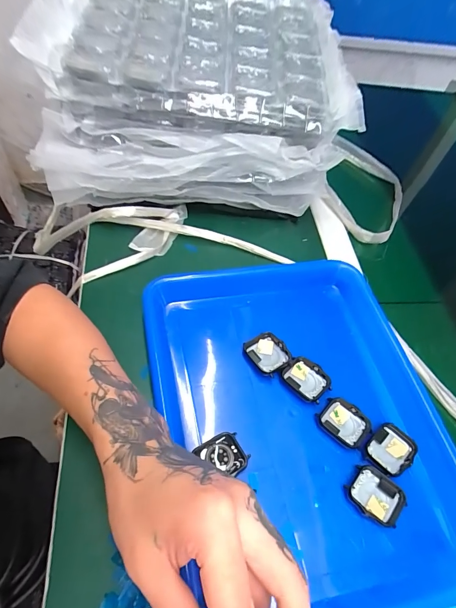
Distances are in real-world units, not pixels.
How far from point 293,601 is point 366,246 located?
1.470ft

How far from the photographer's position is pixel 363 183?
1.966 feet

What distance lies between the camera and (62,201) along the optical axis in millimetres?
428

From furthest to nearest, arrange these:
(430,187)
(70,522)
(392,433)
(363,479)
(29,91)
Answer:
(29,91), (430,187), (392,433), (363,479), (70,522)

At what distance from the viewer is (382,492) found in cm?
25.8

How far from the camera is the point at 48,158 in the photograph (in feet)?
1.315

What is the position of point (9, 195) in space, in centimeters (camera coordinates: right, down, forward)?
(-86.3, -38.6, 138.3)

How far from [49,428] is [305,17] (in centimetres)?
115.9

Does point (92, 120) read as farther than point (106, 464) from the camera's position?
Yes

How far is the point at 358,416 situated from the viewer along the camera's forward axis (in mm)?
299

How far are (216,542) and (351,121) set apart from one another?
42.0 centimetres

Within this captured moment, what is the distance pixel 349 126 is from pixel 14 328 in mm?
391

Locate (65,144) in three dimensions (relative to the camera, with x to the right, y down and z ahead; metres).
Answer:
(-0.184, -0.166, 0.410)

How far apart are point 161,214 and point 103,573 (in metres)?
0.395

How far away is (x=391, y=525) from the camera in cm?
23.7

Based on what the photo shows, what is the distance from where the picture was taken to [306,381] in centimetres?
32.1

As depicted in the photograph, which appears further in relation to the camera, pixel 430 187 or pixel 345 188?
pixel 430 187

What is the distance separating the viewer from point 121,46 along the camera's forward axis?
429mm

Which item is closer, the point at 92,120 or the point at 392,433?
the point at 392,433

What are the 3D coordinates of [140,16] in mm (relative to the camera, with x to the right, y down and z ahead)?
(-110, -335, 486)

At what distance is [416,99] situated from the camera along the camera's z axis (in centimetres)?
86.6

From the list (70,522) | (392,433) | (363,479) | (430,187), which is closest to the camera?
(70,522)

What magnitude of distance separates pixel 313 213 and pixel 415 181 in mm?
557
